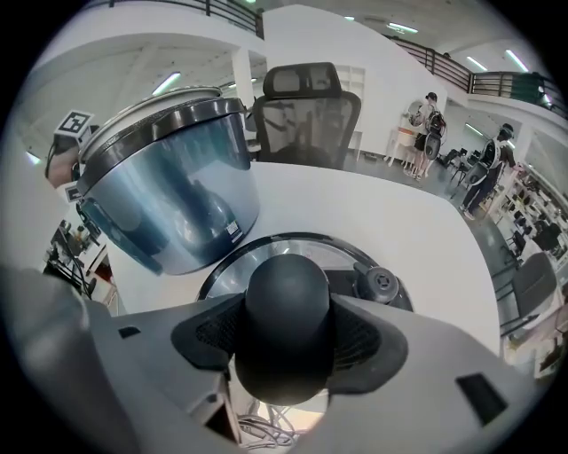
the spot at pixel <311, 144> depth estimate (inches) = 23.2
the spot at pixel <373, 182> depth estimate (inches) = 13.2
the spot at pixel <374, 251> depth estimate (inches) = 8.1
the round black knob at <286, 310> depth estimate (inches) = 2.8
the spot at pixel <373, 235> depth estimate (inches) = 8.9
the spot at pixel <267, 301> depth estimate (inches) = 3.0
camera-nearest of the spot at pixel <282, 333> and the spot at pixel <328, 200> = spot at pixel <282, 333>
